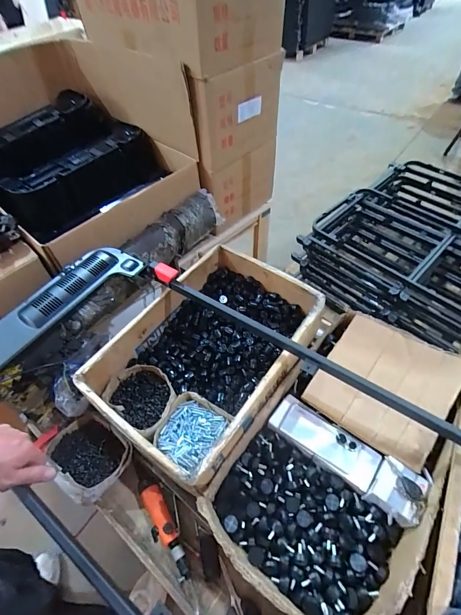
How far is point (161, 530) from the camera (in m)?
0.654
